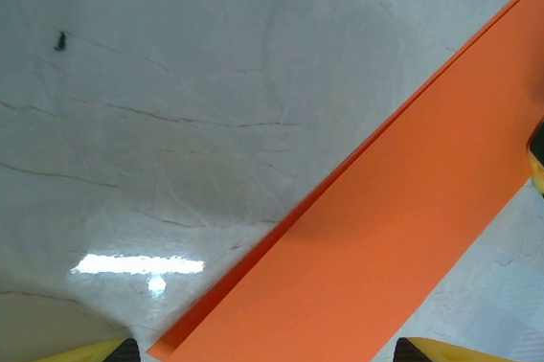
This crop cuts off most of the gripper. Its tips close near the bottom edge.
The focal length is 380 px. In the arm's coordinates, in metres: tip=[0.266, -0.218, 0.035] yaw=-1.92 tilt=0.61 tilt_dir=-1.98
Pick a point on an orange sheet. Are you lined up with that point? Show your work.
Orange sheet: pixel (274, 343)
Going straight down, the gripper lands at: (226, 315)
Offset right in the image ≈ 0.016 m
Offset up in the image ≈ -0.021 m
Image right, in the arm's axes = (cos(yaw), sin(yaw)) = (cos(-1.92), sin(-1.92)) = (-0.342, -0.940)
Image up, in the arm's axes = (-sin(yaw), cos(yaw)) = (0.940, -0.342)
Move = offset right × image right + offset up × image up = 0.016 × (-0.342, -0.940) + (-0.021) × (0.940, -0.342) = (-0.025, -0.008) m
New position = tip + move = (0.266, -0.218) + (-0.025, -0.008) = (0.241, -0.226) m
Distance to move = √((-0.025)² + (-0.008)²) = 0.026 m
Lined up (within 0.02 m)? 0.026 ≥ 0.02, so no
